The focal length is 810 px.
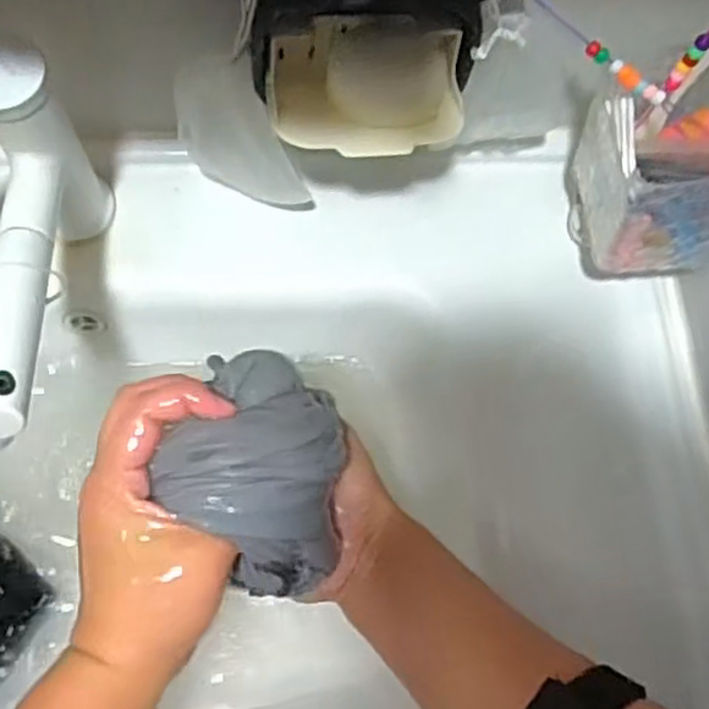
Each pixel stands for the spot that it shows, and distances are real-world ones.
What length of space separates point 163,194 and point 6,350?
22.1cm

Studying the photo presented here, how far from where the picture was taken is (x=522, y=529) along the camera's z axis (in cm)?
51.3

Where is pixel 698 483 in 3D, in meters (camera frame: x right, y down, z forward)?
(0.215, 0.080, 0.520)

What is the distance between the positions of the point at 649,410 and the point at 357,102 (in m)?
0.27

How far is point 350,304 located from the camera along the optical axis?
58.4 cm

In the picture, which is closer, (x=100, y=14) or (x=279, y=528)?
(x=279, y=528)

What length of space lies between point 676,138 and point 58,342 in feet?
1.41

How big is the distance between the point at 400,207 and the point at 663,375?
0.699 feet

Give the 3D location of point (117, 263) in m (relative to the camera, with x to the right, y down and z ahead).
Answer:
(-0.166, -0.064, 0.558)

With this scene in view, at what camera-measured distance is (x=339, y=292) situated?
1.916 ft

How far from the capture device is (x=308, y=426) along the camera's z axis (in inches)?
14.02

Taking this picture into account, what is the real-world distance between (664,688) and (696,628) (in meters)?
0.04

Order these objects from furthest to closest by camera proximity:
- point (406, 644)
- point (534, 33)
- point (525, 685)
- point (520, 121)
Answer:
point (520, 121) > point (534, 33) > point (406, 644) > point (525, 685)

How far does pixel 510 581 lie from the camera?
1.665ft

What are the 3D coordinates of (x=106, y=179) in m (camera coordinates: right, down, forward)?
(-0.179, -0.127, 0.570)

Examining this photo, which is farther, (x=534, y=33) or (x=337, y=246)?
(x=337, y=246)

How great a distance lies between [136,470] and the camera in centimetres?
32.9

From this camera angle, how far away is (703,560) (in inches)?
19.70

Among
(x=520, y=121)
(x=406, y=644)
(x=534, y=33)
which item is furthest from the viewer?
(x=520, y=121)

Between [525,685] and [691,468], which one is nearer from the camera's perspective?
[525,685]

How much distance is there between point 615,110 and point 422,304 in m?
0.18

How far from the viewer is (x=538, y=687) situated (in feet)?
1.09

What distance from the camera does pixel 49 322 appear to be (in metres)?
0.57
